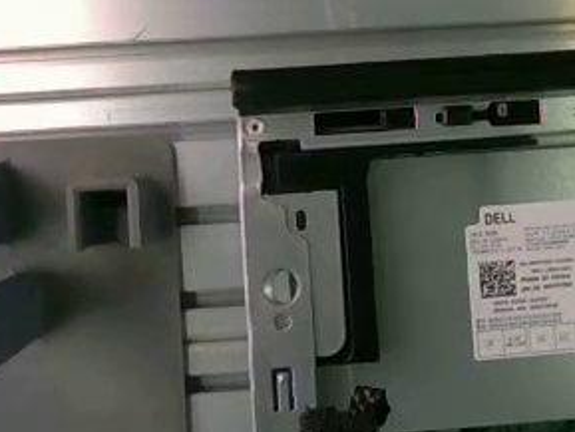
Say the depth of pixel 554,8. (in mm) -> Pixel 554,8 appears at a camera distance of 372 mm.
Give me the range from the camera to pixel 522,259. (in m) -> Pixel 522,259 sits 0.220 m from the camera.
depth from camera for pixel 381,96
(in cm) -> The range from the camera to pixel 381,96 is 20.5 cm.
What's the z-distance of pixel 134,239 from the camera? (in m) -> Pixel 134,239 appears at a camera distance of 0.331 m.
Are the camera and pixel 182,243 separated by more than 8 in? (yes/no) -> Yes.
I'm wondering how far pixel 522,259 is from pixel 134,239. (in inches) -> The vector from pixel 134,239 to pixel 522,259 has a length of 6.7 in.
